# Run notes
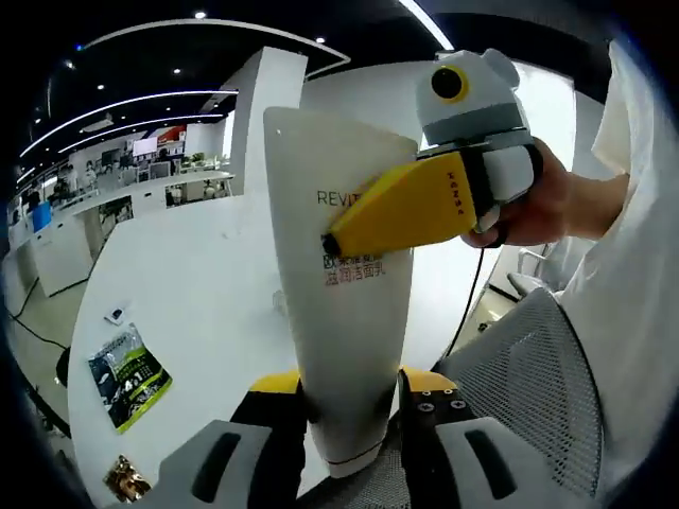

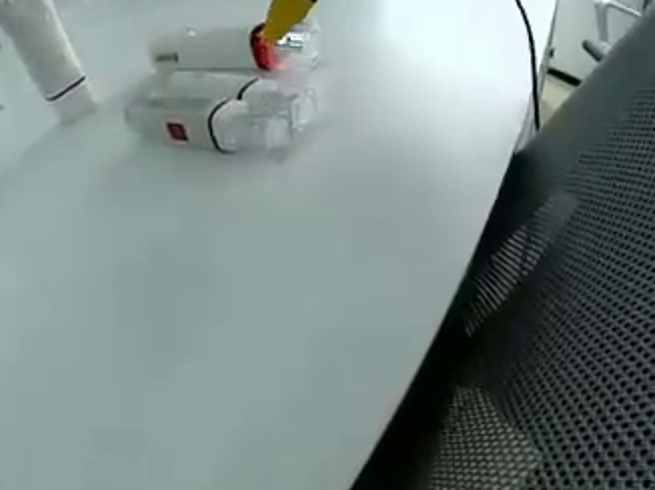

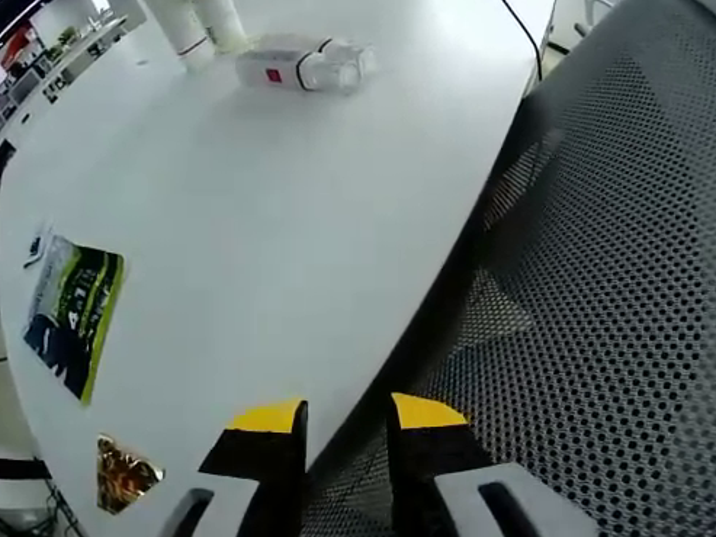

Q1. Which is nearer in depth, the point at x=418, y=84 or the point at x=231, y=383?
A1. point at x=231, y=383

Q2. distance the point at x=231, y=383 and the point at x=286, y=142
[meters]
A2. 0.161

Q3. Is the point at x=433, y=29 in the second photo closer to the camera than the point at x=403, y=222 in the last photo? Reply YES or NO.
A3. NO

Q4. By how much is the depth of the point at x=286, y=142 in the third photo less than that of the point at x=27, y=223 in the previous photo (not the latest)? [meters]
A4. 0.042

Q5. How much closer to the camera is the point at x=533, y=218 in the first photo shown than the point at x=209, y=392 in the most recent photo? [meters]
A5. 0.027

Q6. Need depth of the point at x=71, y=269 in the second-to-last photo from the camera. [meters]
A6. 0.207

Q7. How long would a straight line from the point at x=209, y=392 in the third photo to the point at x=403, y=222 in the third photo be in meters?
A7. 0.139

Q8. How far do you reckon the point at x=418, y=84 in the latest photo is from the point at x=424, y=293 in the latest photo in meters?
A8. 0.174

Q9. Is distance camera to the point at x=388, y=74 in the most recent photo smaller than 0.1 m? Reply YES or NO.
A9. NO

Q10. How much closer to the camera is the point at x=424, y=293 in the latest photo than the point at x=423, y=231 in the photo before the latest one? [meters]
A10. 0.058

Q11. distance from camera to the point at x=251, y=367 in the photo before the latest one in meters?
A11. 0.162

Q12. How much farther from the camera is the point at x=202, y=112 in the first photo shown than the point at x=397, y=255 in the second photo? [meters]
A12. 3.575

